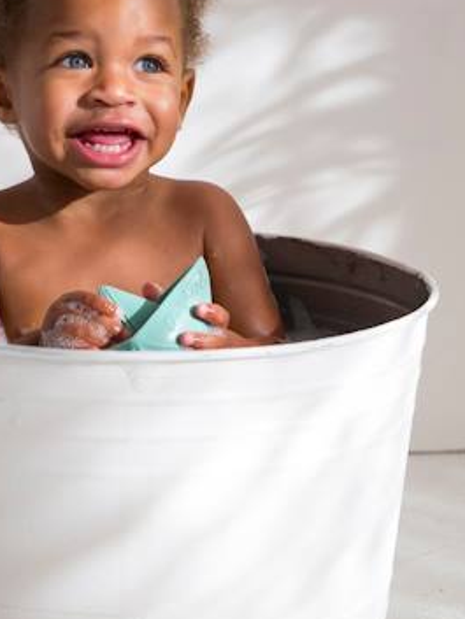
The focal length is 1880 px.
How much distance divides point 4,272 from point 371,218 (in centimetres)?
71

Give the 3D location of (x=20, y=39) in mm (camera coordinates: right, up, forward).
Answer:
(-174, 221, 1554)

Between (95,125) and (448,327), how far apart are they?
0.81 metres

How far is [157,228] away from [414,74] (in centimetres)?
64

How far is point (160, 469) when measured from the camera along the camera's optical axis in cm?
131

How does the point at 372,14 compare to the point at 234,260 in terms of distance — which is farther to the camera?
the point at 372,14

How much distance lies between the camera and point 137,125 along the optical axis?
60.0 inches

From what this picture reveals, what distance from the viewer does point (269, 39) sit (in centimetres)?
214

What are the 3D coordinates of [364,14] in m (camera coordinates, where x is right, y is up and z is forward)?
(0.15, 0.33, 2.14)

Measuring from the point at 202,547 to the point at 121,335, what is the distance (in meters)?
0.20

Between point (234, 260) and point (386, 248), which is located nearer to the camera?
point (234, 260)

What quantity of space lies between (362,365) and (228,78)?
33.0 inches

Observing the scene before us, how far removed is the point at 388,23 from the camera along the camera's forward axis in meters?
2.14

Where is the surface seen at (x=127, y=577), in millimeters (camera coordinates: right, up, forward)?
(-74, -190, 1325)

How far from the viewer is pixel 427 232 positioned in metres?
2.20

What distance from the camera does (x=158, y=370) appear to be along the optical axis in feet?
4.19

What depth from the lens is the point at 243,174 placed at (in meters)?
2.17

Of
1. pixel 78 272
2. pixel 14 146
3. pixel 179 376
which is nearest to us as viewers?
pixel 179 376

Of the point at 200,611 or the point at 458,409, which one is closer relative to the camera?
the point at 200,611

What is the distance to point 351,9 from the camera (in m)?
2.14

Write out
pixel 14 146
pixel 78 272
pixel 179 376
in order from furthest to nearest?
pixel 14 146 > pixel 78 272 > pixel 179 376

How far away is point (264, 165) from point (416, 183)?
18 centimetres

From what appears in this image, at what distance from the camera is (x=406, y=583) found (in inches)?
70.5
